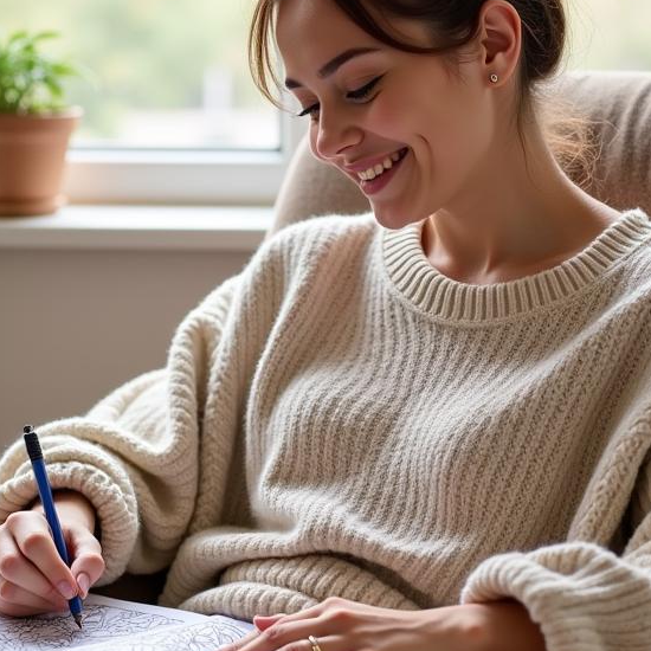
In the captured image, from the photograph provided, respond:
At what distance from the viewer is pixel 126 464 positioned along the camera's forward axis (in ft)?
5.21

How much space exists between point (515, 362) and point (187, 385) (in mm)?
382

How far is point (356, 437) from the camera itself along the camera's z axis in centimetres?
150

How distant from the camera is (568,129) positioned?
1.65m

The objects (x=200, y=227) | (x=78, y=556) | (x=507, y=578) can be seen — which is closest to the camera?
(x=507, y=578)

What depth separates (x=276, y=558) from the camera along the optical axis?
1.51m

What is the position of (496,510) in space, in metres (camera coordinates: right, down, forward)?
(0.15, 0.16, 1.38)

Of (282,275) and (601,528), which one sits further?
(282,275)

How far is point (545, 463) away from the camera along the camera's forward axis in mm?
1364

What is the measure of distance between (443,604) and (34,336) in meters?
1.10

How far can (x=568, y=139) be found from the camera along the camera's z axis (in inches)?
64.3

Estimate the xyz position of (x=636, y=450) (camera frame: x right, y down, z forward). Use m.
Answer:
(0.25, 0.10, 1.28)

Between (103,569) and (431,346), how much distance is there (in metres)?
0.37

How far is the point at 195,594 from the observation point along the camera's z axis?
158cm

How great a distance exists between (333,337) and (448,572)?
307 mm

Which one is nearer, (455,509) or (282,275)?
(455,509)

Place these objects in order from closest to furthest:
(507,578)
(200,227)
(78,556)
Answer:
(507,578) < (78,556) < (200,227)

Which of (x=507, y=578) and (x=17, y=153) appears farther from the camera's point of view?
(x=17, y=153)

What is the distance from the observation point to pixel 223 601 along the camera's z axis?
149cm

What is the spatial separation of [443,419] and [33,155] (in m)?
1.07

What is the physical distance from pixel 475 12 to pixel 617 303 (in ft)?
0.96

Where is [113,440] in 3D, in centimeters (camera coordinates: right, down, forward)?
(-21, 12, 158)

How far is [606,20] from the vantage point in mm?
2414
